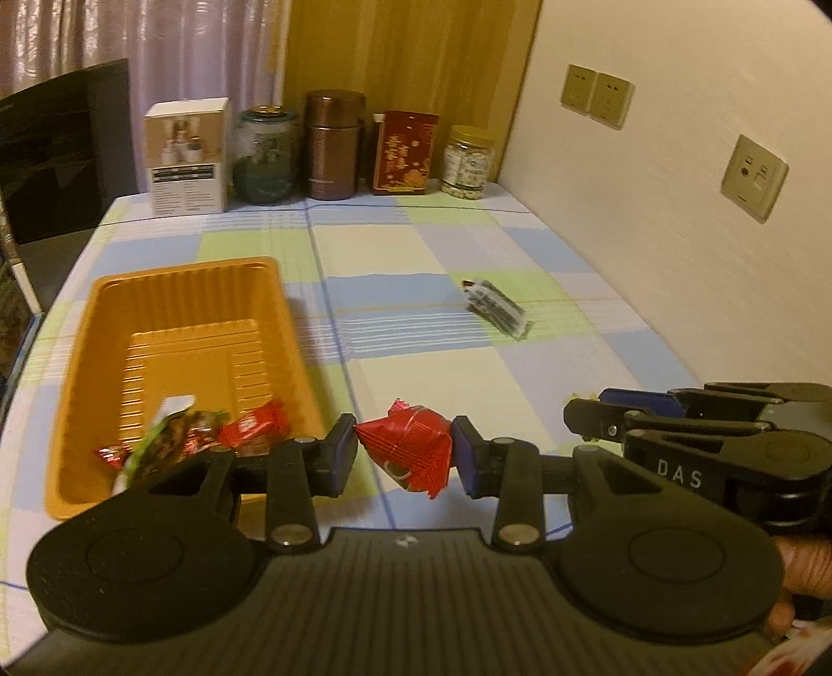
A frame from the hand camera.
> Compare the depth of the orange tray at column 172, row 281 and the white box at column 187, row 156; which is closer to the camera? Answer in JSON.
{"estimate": "orange tray"}
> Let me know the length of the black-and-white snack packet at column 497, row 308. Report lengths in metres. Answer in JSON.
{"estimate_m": 0.099}
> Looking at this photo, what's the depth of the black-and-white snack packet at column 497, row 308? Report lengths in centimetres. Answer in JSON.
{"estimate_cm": 45.1}
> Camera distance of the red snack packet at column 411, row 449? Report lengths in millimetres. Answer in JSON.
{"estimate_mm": 141}
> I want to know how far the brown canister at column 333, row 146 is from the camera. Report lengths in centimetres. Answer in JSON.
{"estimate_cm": 60.8}
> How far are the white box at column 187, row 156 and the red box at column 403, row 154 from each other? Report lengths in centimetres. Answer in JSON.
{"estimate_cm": 38.0}
